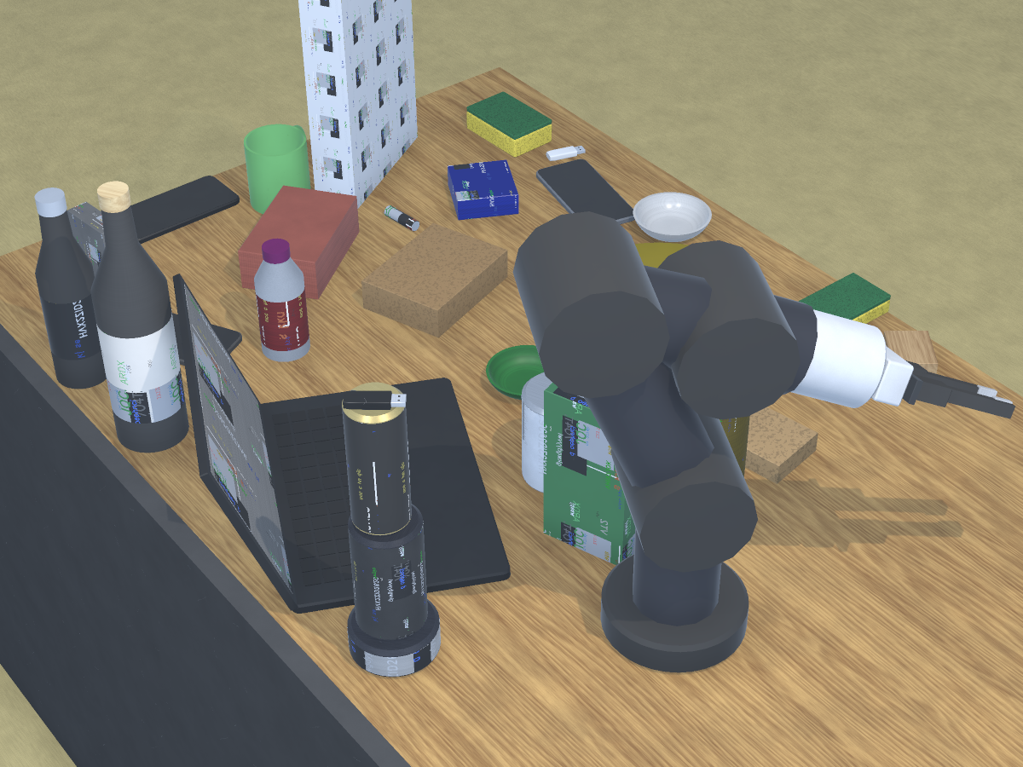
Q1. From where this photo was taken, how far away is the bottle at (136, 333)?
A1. ~182 cm

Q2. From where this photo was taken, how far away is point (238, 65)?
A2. ~383 cm

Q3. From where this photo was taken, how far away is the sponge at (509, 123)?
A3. ~238 cm

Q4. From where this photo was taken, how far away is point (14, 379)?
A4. ~187 cm

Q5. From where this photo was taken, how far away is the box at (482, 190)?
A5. ~226 cm

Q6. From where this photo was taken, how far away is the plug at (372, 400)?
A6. ~151 cm

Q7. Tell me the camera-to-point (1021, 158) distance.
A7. ~352 cm

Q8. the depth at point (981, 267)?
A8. ~323 cm

